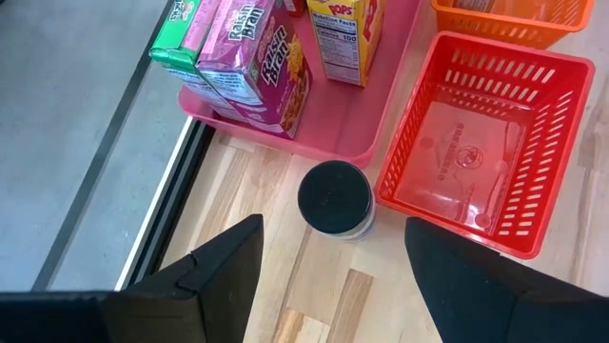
- Poking the red basket at (472, 171) so it moves away from the image's vertical centre line: left or right side?
- Left.
- The red basket at (472, 171) would fall on which page of a book spread, left or right, if the image is printed as-is?
- Right.
